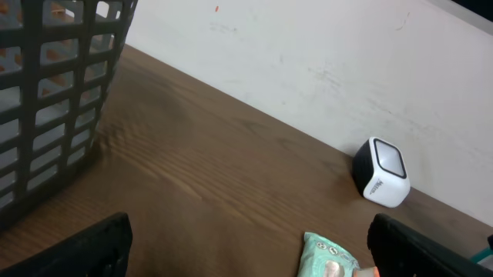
**would 10 centimeters of forward travel leave the gripper short of the green pouch near [327, 261]
Answer in JSON.**
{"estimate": true}

**Checking alignment with the green pouch near [327, 261]: does the arm go left or right? Answer in JSON.**
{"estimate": "right"}

**In the gripper's frame, what's the up/down move from the current aim to the green pouch near [327, 261] (centimetres)? Answer in JSON. Use signs: + is down.**
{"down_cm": 17.9}

